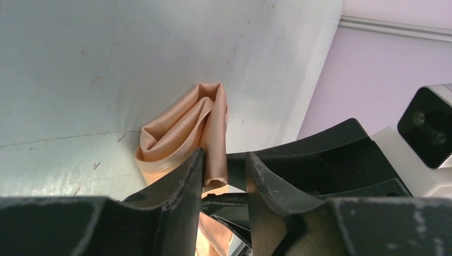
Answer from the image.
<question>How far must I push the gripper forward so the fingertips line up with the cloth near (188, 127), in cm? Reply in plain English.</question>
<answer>Along the gripper's pointing direction, the cloth lies ahead of the fingertips by 1.5 centimetres.</answer>
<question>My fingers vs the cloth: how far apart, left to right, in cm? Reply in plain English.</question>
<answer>The left/right gap between the gripper fingers and the cloth measures 2.3 centimetres to the left.</answer>
